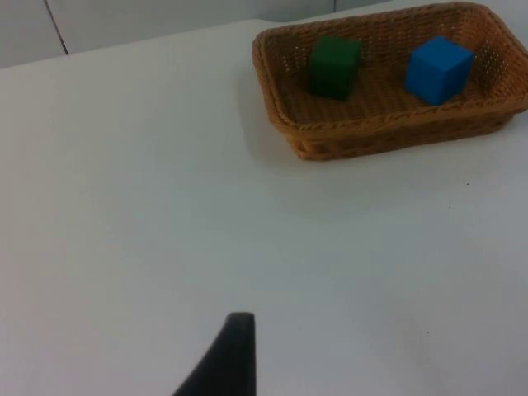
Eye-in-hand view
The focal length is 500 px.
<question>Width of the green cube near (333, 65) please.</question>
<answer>2.4 inches</answer>
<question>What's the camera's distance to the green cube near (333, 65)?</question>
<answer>22.2 inches</answer>
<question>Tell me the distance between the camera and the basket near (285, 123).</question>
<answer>19.5 inches</answer>
